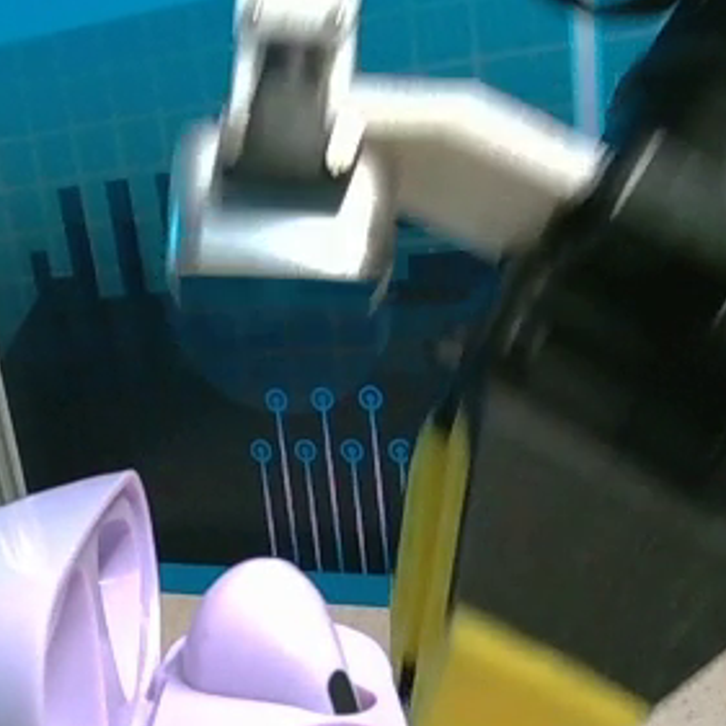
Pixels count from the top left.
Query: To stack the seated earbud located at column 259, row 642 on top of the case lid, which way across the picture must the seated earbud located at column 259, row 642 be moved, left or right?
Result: Left.
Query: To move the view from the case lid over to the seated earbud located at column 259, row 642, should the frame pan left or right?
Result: Right.
